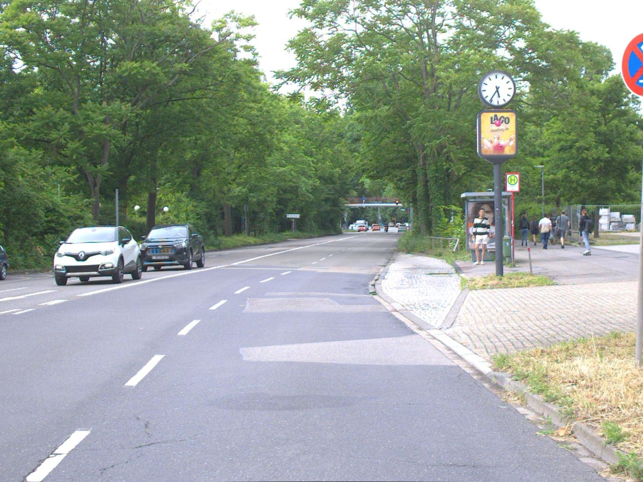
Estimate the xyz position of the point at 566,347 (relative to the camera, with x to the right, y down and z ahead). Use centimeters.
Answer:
(303, 131, 1705)

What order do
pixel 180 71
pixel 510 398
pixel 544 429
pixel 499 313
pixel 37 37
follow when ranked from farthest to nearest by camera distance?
pixel 180 71 > pixel 37 37 > pixel 499 313 > pixel 510 398 > pixel 544 429

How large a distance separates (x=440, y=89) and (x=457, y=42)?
1143cm

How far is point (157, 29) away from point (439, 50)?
16.4m

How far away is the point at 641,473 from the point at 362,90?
2542 inches

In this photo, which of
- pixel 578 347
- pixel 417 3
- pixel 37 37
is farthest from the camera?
pixel 417 3

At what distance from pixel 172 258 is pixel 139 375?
110 feet

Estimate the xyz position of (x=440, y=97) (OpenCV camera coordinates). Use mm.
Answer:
(6152, -7376, 71376)

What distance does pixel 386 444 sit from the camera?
10029mm

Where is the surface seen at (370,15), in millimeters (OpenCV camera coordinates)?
(2481, -11256, 69220)

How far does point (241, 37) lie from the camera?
67.9 metres

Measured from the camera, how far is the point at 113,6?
220ft

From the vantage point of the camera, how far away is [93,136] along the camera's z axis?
65.3 meters

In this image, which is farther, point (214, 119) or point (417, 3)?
point (417, 3)

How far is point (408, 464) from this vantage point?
9.03m

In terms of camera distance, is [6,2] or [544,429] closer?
[544,429]

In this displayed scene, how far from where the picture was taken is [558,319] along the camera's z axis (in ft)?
70.9

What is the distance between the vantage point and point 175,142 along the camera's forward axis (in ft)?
240

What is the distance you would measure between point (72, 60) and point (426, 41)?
2067 centimetres

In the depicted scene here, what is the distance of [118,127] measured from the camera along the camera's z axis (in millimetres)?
65362

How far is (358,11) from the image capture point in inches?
2884

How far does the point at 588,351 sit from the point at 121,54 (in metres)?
50.9

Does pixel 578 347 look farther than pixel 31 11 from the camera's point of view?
No
